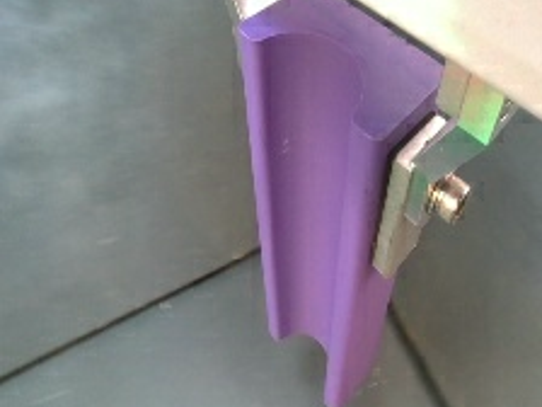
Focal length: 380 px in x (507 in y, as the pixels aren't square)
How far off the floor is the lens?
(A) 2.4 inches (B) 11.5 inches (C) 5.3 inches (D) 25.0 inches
(B)
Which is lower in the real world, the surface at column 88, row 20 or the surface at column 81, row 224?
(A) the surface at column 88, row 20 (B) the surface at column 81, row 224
(B)
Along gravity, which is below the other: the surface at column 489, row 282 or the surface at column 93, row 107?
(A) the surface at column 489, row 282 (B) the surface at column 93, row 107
(A)
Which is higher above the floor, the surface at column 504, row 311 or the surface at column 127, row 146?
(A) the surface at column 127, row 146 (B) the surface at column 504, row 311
(A)
